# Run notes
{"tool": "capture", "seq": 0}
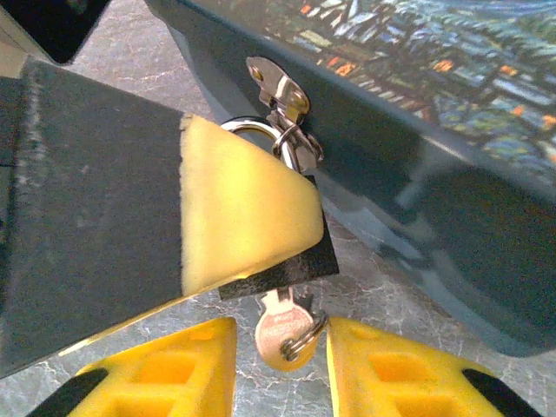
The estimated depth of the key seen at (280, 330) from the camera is 8.6 cm.
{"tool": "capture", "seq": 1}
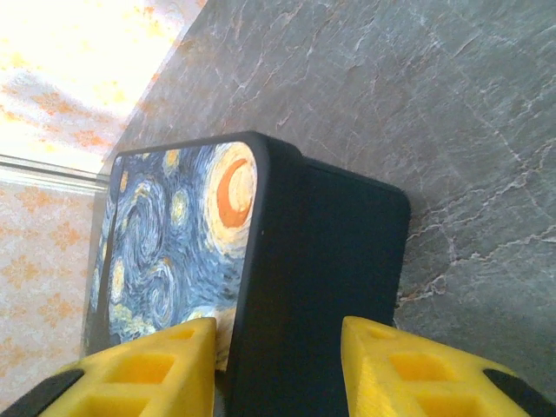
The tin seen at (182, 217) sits 12.3 cm from the camera.
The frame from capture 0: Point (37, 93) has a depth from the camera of 6.7 cm.
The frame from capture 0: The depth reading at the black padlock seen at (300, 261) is 8.6 cm.
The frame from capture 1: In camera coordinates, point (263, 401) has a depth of 9.2 cm.
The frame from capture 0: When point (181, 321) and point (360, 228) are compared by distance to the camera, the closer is point (360, 228).
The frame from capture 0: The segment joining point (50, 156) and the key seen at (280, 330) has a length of 6.4 cm.
